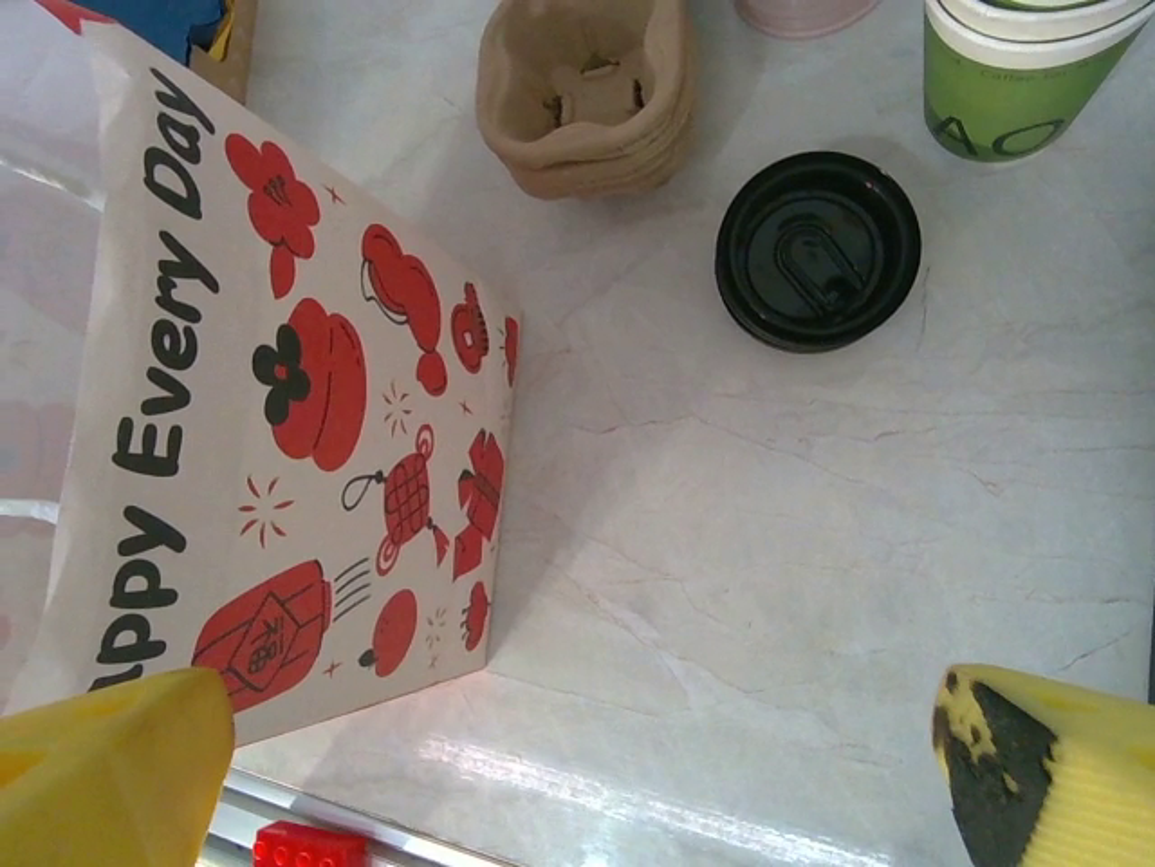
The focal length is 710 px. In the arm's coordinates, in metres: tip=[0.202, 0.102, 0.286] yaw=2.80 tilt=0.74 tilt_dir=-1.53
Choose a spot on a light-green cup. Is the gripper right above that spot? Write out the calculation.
Light-green cup: pixel (1000, 100)
Where the gripper would land: (761, 621)
Gap right in the image ≈ 0.114 m
Gap up in the image ≈ 0.205 m
Image right, in the arm's axes = (cos(yaw), sin(yaw)) = (cos(2.80), sin(2.80)) = (-0.942, 0.335)
Image up, in the arm's axes = (-sin(yaw), cos(yaw)) = (-0.335, -0.942)
Move = gap right × image right + gap up × image up = 0.114 × (-0.942, 0.335) + 0.205 × (-0.335, -0.942) = (-0.176, -0.155) m
New position = tip + move = (0.202, 0.102) + (-0.176, -0.155) = (0.026, -0.053) m
Length of the move = √((-0.176)² + (-0.155)²) = 0.235 m
Lined up (within 0.02 m)? 0.235 ≥ 0.02, so no
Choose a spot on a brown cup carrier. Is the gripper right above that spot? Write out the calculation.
Brown cup carrier: pixel (587, 85)
Where the gripper would land: (761, 621)
Gap right in the image ≈ -0.069 m
Gap up in the image ≈ 0.286 m
Image right, in the arm's axes = (cos(yaw), sin(yaw)) = (cos(2.80), sin(2.80)) = (-0.942, 0.335)
Image up, in the arm's axes = (-sin(yaw), cos(yaw)) = (-0.335, -0.942)
Move = gap right × image right + gap up × image up = -0.069 × (-0.942, 0.335) + 0.286 × (-0.335, -0.942) = (-0.031, -0.293) m
New position = tip + move = (0.202, 0.102) + (-0.031, -0.293) = (0.171, -0.191) m
Length of the move = √((-0.031)² + (-0.293)²) = 0.295 m
Lined up (within 0.02 m)? 0.295 ≥ 0.02, so no
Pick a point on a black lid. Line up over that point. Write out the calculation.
Black lid: pixel (820, 242)
Where the gripper would land: (761, 621)
Gap right in the image ≈ 0.043 m
Gap up in the image ≈ 0.179 m
Image right, in the arm's axes = (cos(yaw), sin(yaw)) = (cos(2.80), sin(2.80)) = (-0.942, 0.335)
Image up, in the arm's axes = (-sin(yaw), cos(yaw)) = (-0.335, -0.942)
Move = gap right × image right + gap up × image up = 0.043 × (-0.942, 0.335) + 0.179 × (-0.335, -0.942) = (-0.100, -0.154) m
New position = tip + move = (0.202, 0.102) + (-0.100, -0.154) = (0.102, -0.052) m
Length of the move = √((-0.100)² + (-0.154)²) = 0.184 m
Lined up already (within 0.02 m)? 0.184 ≥ 0.02, so no
